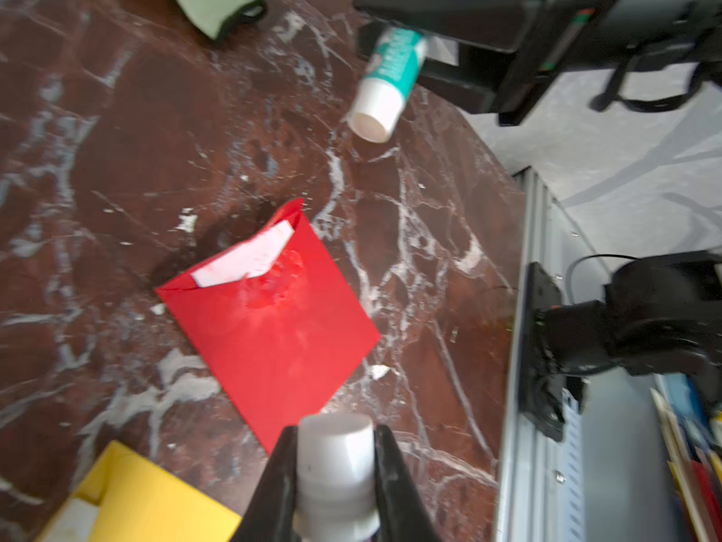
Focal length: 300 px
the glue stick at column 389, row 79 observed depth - 141 millimetres
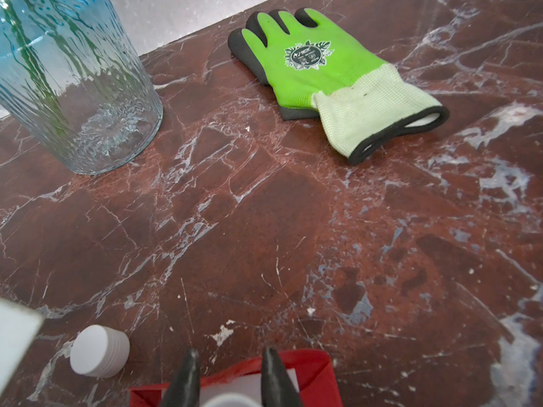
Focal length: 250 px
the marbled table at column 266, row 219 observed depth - 183 millimetres
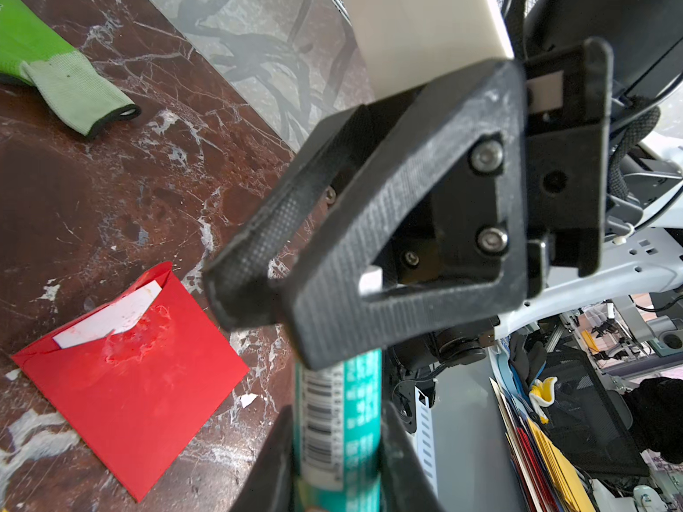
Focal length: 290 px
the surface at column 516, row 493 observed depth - 519 millimetres
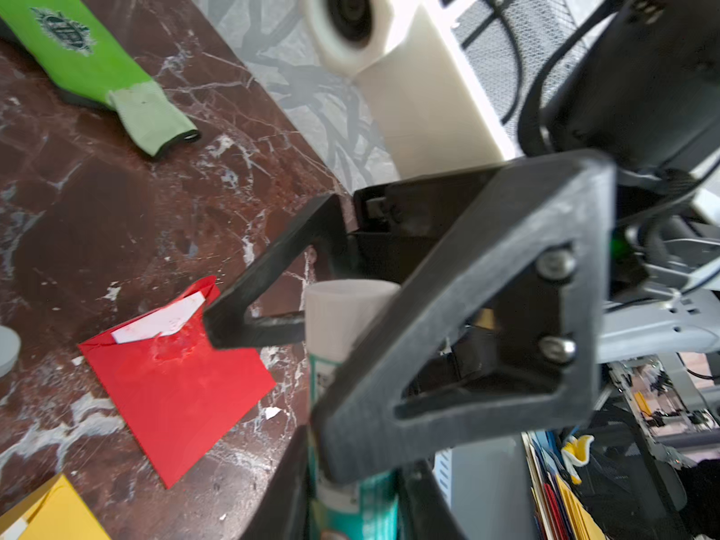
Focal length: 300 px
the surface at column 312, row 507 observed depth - 64 millimetres
